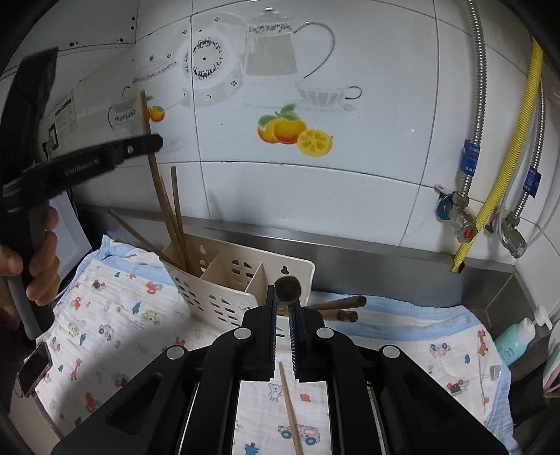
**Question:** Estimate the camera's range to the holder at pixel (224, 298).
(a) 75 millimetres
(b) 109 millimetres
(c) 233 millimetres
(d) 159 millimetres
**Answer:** (c)

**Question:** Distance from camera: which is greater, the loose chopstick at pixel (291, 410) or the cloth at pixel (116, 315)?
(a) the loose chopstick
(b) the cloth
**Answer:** (b)

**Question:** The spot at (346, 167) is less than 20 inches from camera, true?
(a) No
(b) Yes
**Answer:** (b)

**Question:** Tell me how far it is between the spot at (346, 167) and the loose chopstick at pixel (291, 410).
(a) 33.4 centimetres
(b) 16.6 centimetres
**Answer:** (a)

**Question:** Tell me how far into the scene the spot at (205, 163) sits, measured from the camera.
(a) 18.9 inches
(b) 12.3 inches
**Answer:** (b)

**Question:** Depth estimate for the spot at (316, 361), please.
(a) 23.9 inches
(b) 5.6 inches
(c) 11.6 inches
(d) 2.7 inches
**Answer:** (d)

